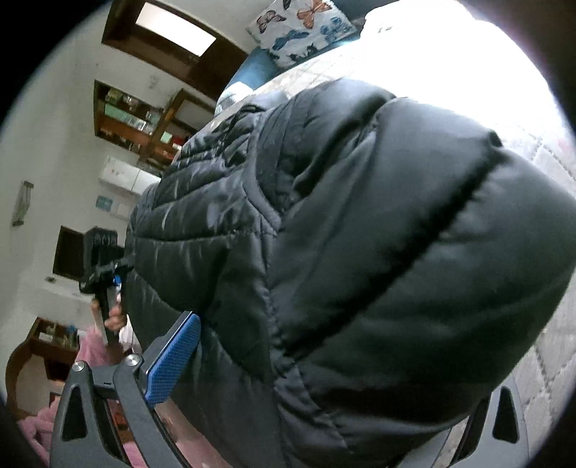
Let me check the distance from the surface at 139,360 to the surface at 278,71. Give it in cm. 167.4cm
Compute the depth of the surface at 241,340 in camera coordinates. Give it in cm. 9.7cm
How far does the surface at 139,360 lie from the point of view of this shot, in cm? 6.7cm
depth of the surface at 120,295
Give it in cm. 35.2cm
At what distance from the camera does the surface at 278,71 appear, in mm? 1155mm
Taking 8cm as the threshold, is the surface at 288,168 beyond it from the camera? yep
